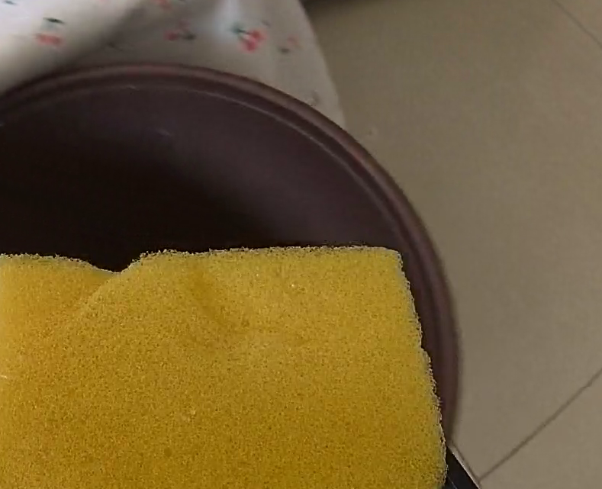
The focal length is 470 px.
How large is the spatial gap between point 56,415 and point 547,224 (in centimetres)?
53.4

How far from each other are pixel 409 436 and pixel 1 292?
0.271 ft

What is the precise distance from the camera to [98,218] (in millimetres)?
285

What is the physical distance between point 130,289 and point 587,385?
48.8 cm

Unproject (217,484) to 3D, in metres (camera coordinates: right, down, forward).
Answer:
(-0.013, 0.040, 0.084)

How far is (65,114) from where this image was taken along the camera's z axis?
224mm

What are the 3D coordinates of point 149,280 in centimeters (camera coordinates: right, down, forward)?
(-2.9, 0.7, 10.0)

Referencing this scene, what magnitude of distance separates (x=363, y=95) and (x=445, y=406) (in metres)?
0.437

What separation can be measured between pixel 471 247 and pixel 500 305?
6.1 cm

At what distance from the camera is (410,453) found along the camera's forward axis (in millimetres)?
94

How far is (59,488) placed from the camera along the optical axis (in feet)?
0.253

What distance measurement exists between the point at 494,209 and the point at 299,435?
0.475m

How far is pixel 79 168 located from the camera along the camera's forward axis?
0.820 feet

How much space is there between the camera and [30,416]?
81 mm

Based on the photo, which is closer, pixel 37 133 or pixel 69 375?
pixel 69 375

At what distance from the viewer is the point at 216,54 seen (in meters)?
0.258

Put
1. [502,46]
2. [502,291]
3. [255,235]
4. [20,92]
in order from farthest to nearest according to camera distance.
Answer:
[502,46] > [502,291] > [255,235] > [20,92]

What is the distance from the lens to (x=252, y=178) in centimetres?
27.0

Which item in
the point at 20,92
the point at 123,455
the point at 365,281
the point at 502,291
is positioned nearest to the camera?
the point at 123,455

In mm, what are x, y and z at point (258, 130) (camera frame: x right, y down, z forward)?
(-19, -53, 248)

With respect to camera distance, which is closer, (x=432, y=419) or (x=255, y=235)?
(x=432, y=419)

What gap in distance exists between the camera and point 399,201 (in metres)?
0.212

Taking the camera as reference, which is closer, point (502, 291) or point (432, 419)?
point (432, 419)
